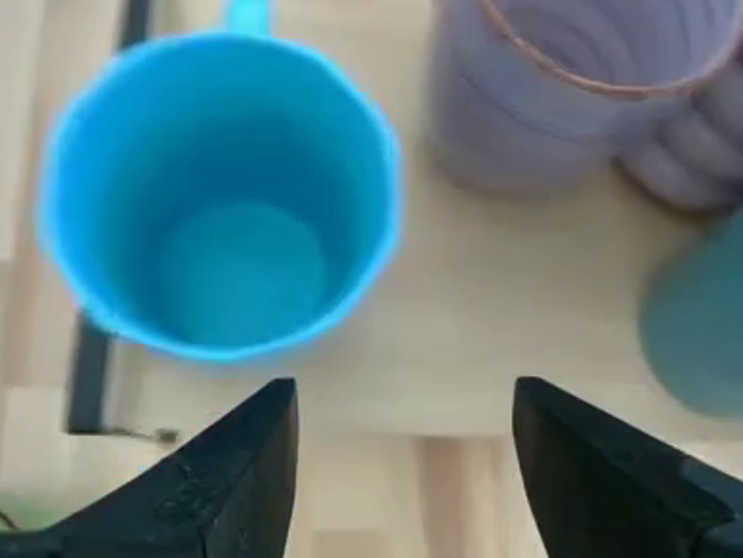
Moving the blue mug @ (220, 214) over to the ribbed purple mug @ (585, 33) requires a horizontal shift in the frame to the right.
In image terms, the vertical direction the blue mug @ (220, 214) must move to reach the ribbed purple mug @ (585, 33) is up.
